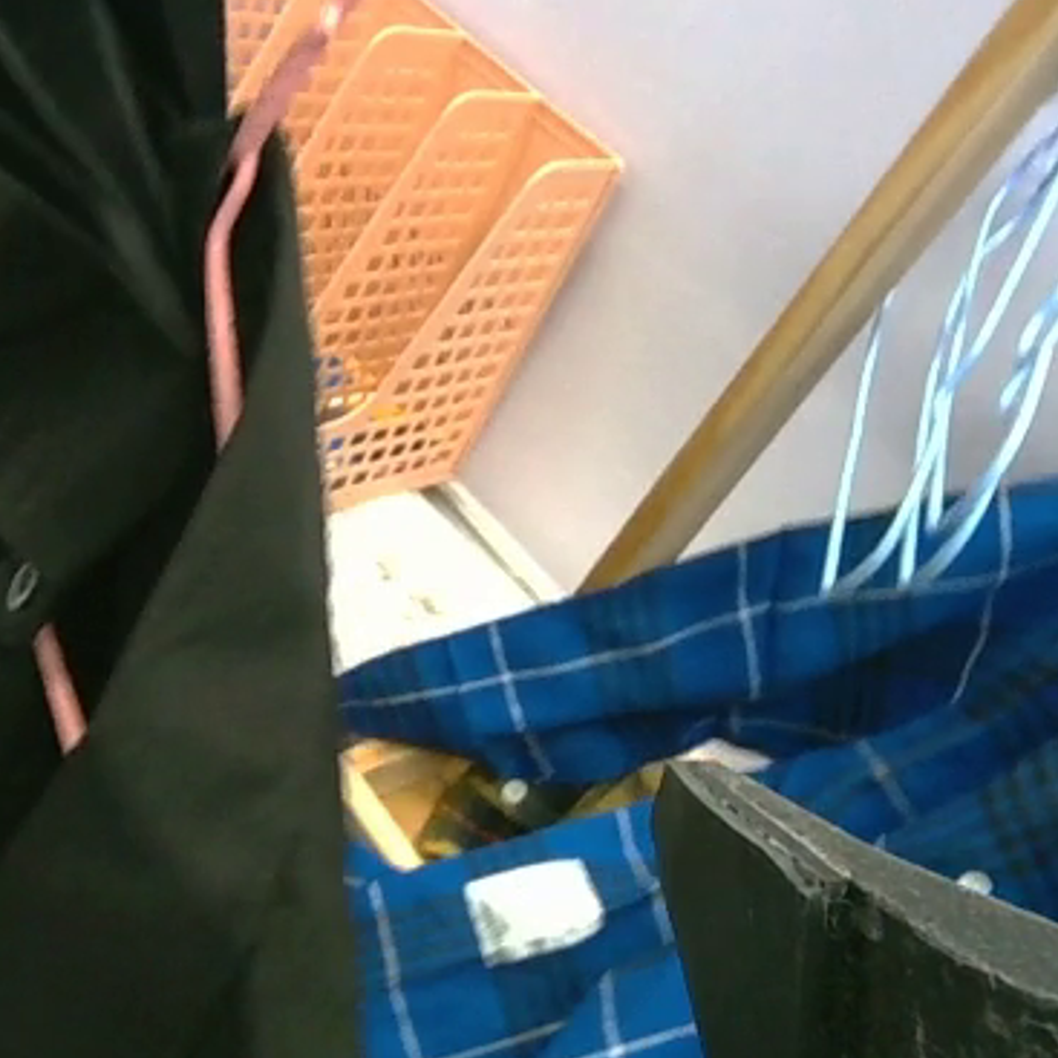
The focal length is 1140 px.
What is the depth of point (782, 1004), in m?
0.11
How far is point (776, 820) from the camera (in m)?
0.12
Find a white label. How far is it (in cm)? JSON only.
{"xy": [529, 909], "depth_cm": 53.1}
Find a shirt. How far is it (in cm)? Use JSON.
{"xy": [1047, 722], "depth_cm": 47.7}
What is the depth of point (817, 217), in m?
0.66
